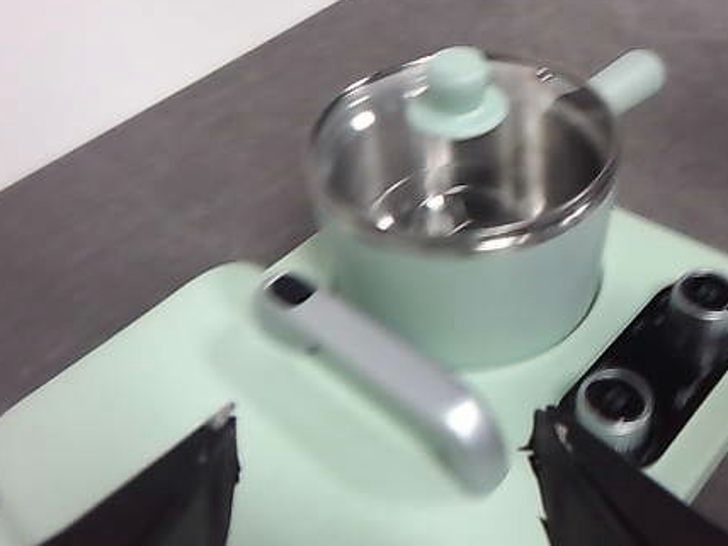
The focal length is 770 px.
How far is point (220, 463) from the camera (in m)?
0.11
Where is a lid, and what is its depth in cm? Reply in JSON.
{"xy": [472, 176], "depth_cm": 44.9}
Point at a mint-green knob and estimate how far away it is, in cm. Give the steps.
Pixel: (461, 104)
Opposite edges: (444, 136), (483, 55)
Size in the image = √((483 − 444)² + (136 − 55)²) = 90 px
True size ≈ 4.2 cm
Depth = focal length × true size ÷ size in the image = 770 × 4.2 ÷ 90 = 35.9 cm
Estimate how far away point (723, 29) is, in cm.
71.5
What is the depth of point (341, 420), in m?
0.34
